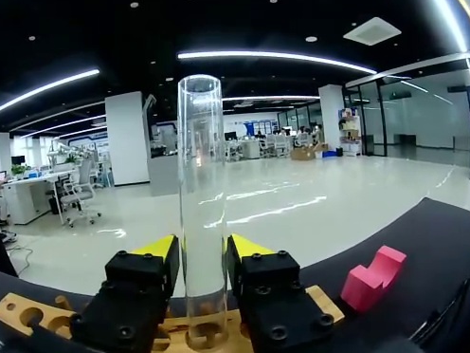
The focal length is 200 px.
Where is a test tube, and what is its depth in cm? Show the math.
Position in the image: (200, 103)
Edge pixels: (180, 212), (224, 211)
Apparent size = √((224 − 180)² + (212 − 211)²) = 44 px
Real size ≈ 2.1 cm
Distance from the camera = focal length × real size / apparent size = 200 × 2.1 / 44 = 9.5 cm
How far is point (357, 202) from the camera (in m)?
2.081
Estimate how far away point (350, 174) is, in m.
3.373
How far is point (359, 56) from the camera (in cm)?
310.3
